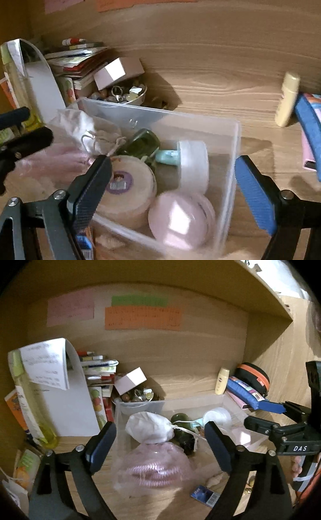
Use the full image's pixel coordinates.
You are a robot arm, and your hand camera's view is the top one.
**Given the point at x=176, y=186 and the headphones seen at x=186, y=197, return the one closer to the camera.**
the headphones seen at x=186, y=197

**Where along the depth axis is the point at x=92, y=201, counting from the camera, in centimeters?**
8.4 cm

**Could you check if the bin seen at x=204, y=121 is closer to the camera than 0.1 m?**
no

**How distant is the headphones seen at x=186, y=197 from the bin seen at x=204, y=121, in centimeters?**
10.6 cm

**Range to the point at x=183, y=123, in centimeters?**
23.7 cm

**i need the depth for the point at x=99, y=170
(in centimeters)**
9.7 cm

